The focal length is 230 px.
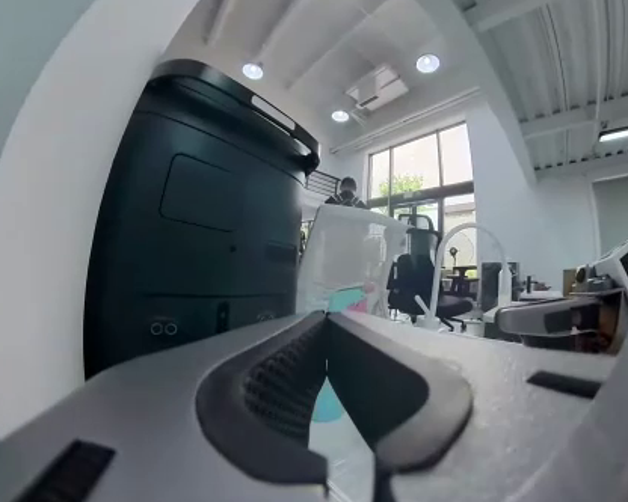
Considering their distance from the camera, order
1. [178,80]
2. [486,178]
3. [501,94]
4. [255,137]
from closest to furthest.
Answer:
1. [178,80]
2. [255,137]
3. [501,94]
4. [486,178]

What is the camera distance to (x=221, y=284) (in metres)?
0.441

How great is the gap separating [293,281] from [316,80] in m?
5.993

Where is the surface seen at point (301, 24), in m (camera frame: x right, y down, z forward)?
(-0.302, -4.558, 3.230)

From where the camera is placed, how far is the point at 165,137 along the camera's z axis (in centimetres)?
33.2

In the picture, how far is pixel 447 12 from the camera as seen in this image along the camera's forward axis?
846 mm

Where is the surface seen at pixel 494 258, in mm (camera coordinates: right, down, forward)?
(3303, 270, 3590)

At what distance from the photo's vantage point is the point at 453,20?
887 mm

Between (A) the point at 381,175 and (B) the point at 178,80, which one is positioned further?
(A) the point at 381,175

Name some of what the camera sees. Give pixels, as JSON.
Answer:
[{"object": "bottle", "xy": [344, 305]}]

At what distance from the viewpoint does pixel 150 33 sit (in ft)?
0.518

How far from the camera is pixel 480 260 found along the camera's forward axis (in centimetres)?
380.3

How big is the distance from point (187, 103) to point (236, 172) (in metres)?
0.171

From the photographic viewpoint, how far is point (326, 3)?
2.698m

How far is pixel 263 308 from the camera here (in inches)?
20.97

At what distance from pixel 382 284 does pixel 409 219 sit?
3.633 feet

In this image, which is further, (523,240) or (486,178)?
(486,178)

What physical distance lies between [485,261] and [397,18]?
498.9cm
